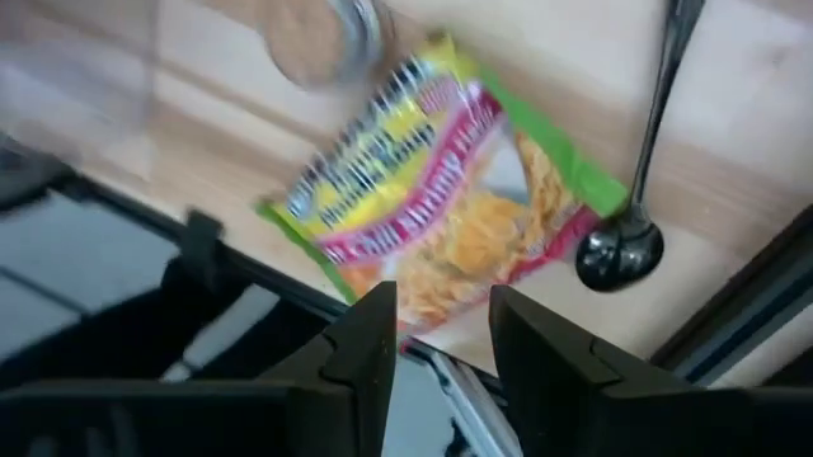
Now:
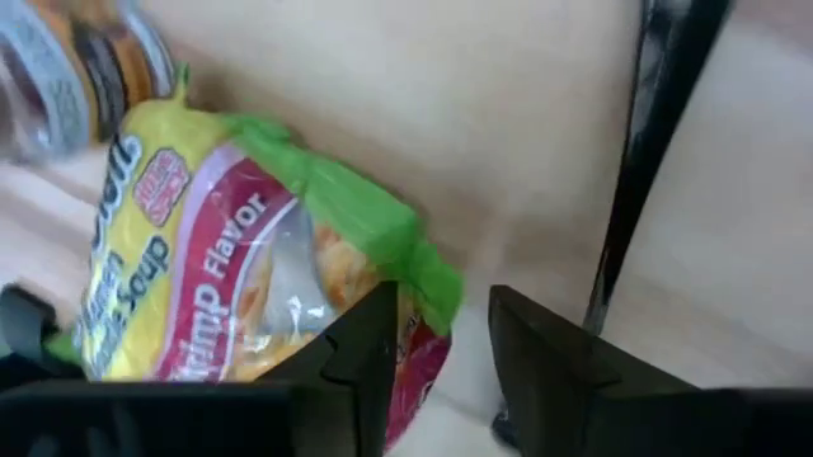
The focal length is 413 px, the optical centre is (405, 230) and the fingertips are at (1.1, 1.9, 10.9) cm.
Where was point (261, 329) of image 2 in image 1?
[478, 186]
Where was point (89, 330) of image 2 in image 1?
[336, 188]
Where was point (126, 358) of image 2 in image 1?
[375, 201]
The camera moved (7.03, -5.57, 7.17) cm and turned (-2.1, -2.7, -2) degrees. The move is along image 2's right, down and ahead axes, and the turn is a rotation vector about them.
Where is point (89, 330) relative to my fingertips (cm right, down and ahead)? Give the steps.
Match in image 1: (336, 188)
Lens distortion: small
Without the rotation = (336, 188) rotated by (2.1, 2.7, 2) degrees = (357, 171)
Shift in x = 357 - 89 = 268 px
Pixels from centre = 357 - 405 = -48 px
Depth = (focal length · move right - pixels from centre · move ahead) / shift = (413 · 7.03 - (-48) · 7.17) / 268 = (2903.39 - (-344.16)) / 268 = 3247.55 / 268 = 12.1 cm
Right of the camera ≈ -9.4 cm
Down from the camera ≈ 3.0 cm
Offset = (right, down, depth) - fingertips = (-9.4, 3.0, 12.1) - (1.1, 1.9, 10.9) = (-10.5, 1.1, 1.2) cm
Is that point where the fingertips would close? no
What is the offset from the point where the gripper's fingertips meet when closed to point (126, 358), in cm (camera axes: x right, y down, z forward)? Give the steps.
Match in image 1: (375, 201)
Lens distortion: small
Without the rotation = (375, 201) rotated by (2.1, 2.7, 2) degrees = (396, 185)
Shift in x = 396 - 126 = 270 px
Pixels from centre = 396 - 405 = -9 px
Depth = (focal length · move right - pixels from centre · move ahead) / shift = (413 · 7.03 - (-9) · 7.17) / 270 = (2903.39 - (-64.53)) / 270 = 2967.92 / 270 = 11.0 cm
Right of the camera = (x - centre x) · depth / focal length = (126 - 405) · 11.0 / 413 = -7.4 cm
Down from the camera = (y - centre y) · depth / focal length = (358 - 230) · 11.0 / 413 = 3.4 cm
Offset = (right, down, depth) - fingertips = (-7.4, 3.4, 11.0) - (1.1, 1.9, 10.9) = (-8.5, 1.5, 0.1) cm
Is that point where the fingertips would close? no
